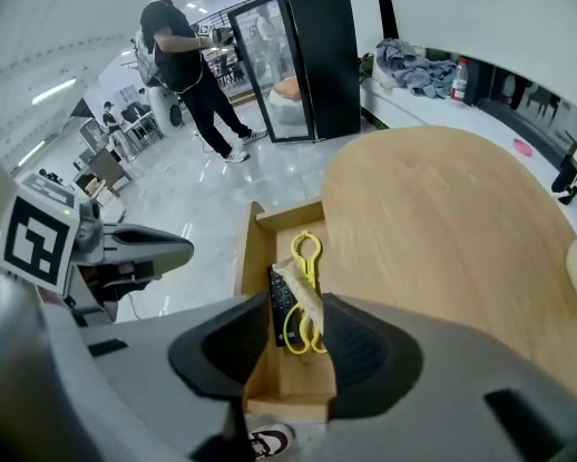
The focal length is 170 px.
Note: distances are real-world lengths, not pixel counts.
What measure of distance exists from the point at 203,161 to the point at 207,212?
33.29 inches

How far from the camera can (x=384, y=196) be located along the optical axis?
9.01 inches

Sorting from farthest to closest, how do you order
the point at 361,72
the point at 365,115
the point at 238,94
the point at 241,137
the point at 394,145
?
the point at 238,94, the point at 241,137, the point at 365,115, the point at 361,72, the point at 394,145

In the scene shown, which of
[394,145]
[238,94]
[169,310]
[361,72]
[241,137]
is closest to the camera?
[394,145]

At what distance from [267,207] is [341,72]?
98.8 centimetres

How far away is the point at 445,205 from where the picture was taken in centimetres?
18.8

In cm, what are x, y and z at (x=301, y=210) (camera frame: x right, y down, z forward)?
(2.6, -4.1, 34.0)

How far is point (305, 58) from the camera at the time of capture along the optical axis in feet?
2.294

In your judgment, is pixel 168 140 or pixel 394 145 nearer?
pixel 394 145

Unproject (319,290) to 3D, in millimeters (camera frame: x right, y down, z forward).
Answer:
(54, 106, 292)

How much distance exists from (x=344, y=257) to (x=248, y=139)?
167.3 cm

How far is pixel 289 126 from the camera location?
1.327 meters

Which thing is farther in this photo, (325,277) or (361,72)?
(361,72)

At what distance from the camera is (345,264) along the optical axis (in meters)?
0.194

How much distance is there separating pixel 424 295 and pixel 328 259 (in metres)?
0.185

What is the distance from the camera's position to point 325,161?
1.022 metres

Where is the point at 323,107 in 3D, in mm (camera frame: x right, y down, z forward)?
(241, -856, 966)

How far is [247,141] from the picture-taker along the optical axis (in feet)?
4.950

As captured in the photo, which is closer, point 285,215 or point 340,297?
point 340,297

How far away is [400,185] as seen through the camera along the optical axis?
0.757 feet

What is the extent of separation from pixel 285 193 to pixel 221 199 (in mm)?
472

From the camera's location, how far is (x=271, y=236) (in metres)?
0.394

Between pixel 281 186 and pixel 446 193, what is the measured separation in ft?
2.902
